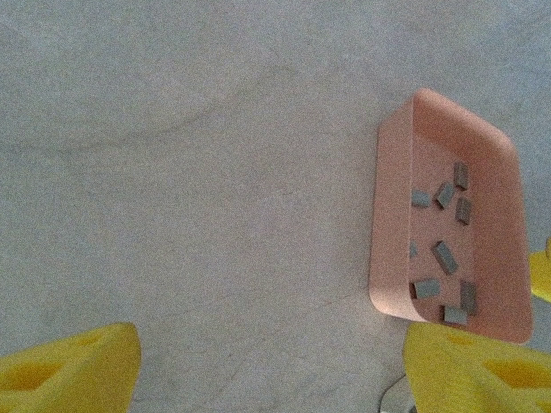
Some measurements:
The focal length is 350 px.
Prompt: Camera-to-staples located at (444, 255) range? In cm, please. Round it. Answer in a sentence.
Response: Seen from the camera, the staples located at (444, 255) lie at a depth of 30 cm.

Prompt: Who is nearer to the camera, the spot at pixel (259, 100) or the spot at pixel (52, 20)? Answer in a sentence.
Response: The spot at pixel (259, 100) and the spot at pixel (52, 20) differ in depth, and the closer of them is the spot at pixel (52, 20).

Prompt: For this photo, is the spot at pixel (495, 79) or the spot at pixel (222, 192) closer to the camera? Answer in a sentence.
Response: Of the two, the spot at pixel (495, 79) and the spot at pixel (222, 192), the one nearest the camera is the spot at pixel (222, 192).

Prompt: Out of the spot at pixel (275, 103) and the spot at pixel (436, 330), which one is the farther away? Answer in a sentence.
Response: Measured from the camera, the farther of the spot at pixel (275, 103) and the spot at pixel (436, 330) is the spot at pixel (275, 103).

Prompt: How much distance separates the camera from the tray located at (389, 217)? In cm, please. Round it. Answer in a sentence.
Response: The estimated depth of the tray located at (389, 217) from the camera is 25 cm.

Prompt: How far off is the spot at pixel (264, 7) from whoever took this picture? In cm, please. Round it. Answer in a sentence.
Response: The distance from the camera to the spot at pixel (264, 7) is 28 cm.

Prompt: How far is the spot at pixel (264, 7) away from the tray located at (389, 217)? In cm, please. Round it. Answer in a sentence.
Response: In the real scene, the spot at pixel (264, 7) and the tray located at (389, 217) are separated by 19 cm, point to point.

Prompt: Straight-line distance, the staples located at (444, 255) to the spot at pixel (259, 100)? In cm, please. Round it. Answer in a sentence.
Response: Taking depth into account, the staples located at (444, 255) and the spot at pixel (259, 100) are 20 cm apart.

